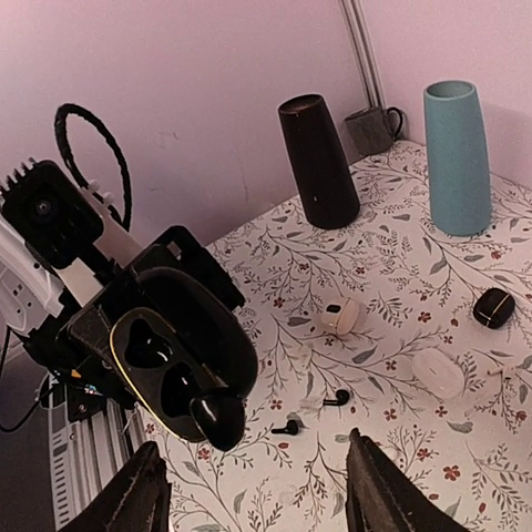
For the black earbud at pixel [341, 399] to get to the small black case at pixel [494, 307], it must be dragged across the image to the right.
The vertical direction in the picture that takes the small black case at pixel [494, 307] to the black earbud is down.
